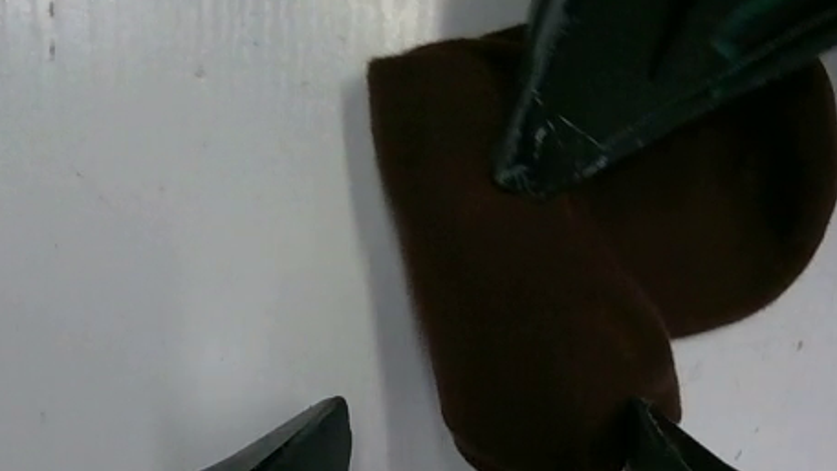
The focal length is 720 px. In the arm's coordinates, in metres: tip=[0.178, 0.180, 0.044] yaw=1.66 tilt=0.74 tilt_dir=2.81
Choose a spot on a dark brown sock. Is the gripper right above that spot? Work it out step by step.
Dark brown sock: at (550, 303)
Going straight down, the gripper lands at: (473, 407)
Error right in the image ≈ 0.016 m
Error up in the image ≈ 0.023 m
Image right, in the arm's axes = (cos(yaw), sin(yaw)) = (cos(1.66), sin(1.66)) = (-0.089, 0.996)
Image up, in the arm's axes = (-sin(yaw), cos(yaw)) = (-0.996, -0.089)
Move = error right × image right + error up × image up = 0.016 × (-0.089, 0.996) + 0.023 × (-0.996, -0.089) = (-0.024, 0.014) m
Target = tip + move = (0.178, 0.180) + (-0.024, 0.014) = (0.154, 0.194) m
Length of the move = √((-0.024)² + 0.014²) = 0.028 m
Lined up (within 0.02 m)? 0.028 ≥ 0.02, so no
